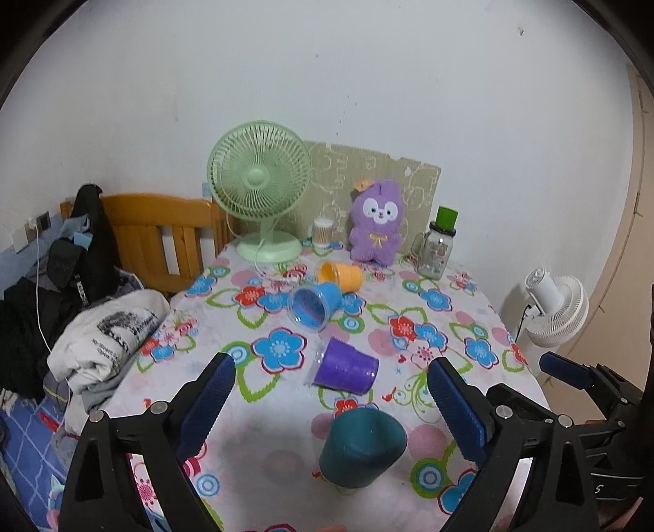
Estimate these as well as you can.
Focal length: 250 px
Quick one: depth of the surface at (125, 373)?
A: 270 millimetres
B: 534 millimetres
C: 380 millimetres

C: 380 millimetres

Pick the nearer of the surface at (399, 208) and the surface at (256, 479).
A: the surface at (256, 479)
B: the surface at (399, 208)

A: the surface at (256, 479)

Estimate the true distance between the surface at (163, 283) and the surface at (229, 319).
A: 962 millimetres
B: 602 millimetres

B: 602 millimetres

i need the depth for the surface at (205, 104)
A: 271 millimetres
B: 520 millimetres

B: 520 millimetres

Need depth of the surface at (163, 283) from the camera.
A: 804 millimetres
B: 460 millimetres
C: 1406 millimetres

A: 804 millimetres

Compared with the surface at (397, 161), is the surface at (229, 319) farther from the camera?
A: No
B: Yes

A: No

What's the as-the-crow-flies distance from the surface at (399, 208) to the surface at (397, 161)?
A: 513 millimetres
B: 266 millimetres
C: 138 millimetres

C: 138 millimetres

